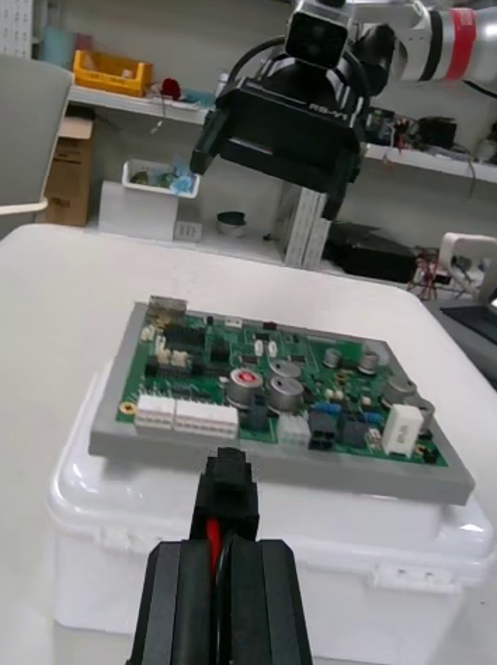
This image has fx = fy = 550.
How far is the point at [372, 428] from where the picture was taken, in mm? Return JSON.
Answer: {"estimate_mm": 314}
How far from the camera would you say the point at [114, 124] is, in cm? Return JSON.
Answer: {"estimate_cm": 257.2}
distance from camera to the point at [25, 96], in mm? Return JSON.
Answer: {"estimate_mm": 1244}
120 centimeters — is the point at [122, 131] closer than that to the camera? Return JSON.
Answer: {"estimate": false}
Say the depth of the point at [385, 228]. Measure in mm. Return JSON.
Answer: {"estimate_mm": 2951}
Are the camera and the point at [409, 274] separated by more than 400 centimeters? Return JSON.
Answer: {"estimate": false}
